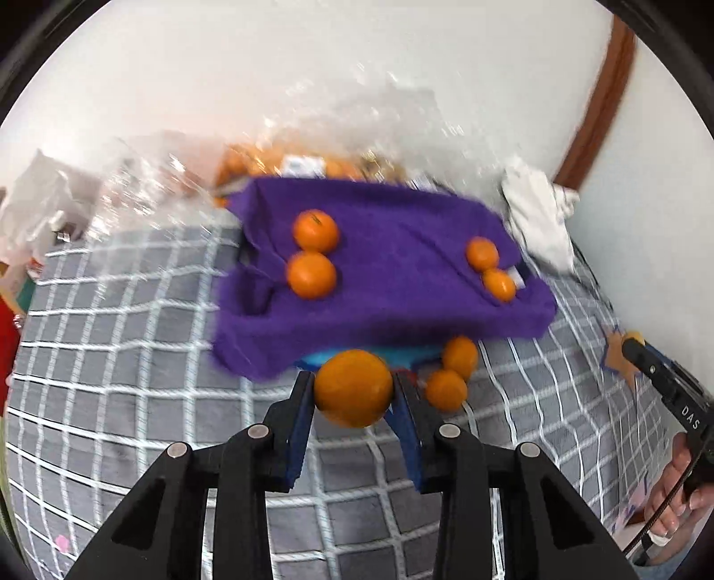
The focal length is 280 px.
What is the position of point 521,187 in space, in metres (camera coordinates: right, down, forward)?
(0.297, -0.214, 0.379)

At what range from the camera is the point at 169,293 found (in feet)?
0.673

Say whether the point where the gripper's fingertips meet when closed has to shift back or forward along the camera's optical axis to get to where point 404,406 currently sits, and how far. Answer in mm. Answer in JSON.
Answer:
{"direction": "back", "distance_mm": 39}

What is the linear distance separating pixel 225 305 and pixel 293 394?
11.0cm

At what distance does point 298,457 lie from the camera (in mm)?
76

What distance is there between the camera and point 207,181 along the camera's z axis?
26.4cm

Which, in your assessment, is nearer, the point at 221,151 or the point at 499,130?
the point at 221,151

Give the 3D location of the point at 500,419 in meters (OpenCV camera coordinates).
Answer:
(0.129, 0.095, 0.200)

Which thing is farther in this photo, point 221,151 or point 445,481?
point 221,151

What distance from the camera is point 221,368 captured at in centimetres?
18.2

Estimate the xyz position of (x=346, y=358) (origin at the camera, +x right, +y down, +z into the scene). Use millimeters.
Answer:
(-2, 20, 112)

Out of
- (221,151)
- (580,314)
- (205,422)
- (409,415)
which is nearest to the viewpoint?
(409,415)

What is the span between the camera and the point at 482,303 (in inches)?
10.78

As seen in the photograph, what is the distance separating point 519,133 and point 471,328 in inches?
20.20

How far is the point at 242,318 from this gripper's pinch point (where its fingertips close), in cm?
8.8

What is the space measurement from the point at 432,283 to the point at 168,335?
253mm

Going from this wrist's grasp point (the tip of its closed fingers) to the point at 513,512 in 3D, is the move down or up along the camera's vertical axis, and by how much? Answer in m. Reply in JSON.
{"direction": "down", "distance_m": 0.020}

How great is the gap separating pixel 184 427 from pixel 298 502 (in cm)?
9.2

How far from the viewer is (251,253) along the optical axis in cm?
23.2

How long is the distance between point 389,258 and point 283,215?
0.129 metres

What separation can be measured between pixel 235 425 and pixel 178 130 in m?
0.453

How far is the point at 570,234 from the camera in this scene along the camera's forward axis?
537mm

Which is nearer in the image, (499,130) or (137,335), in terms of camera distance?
(137,335)

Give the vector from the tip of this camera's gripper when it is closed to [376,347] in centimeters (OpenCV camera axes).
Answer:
(2.0, -0.5, 8.2)

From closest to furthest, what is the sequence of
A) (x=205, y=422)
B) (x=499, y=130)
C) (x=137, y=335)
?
(x=205, y=422), (x=137, y=335), (x=499, y=130)

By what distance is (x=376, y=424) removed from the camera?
184mm

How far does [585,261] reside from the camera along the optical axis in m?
0.476
